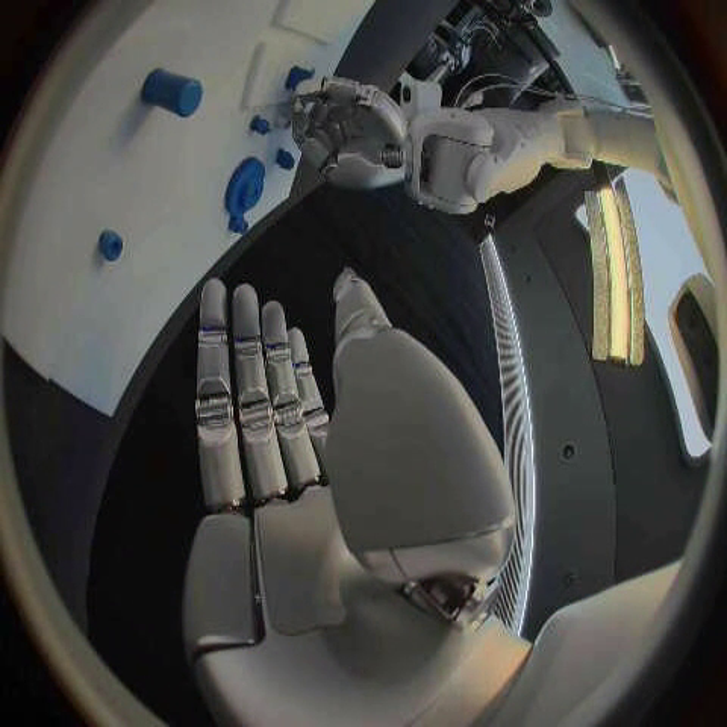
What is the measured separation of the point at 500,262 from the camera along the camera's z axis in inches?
69.38

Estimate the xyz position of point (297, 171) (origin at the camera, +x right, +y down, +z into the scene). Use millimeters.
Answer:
(-112, -284, 306)

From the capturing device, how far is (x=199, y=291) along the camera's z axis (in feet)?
0.729

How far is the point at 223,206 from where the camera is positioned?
0.177m

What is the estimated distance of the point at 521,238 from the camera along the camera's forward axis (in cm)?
157.0

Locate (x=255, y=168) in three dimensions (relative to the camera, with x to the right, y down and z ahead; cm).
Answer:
(-11.6, -17.6, 17.3)

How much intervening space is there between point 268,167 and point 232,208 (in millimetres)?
82

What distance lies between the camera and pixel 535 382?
1.082 metres

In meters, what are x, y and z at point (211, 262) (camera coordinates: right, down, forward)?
(-0.194, -0.106, 0.216)

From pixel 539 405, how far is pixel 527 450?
0.257 m

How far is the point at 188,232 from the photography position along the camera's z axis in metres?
0.144

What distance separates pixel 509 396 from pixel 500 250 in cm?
147.0

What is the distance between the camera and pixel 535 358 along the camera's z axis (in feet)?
3.718

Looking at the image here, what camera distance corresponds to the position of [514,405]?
43.69 inches

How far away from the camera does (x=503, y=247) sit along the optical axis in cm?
178.2
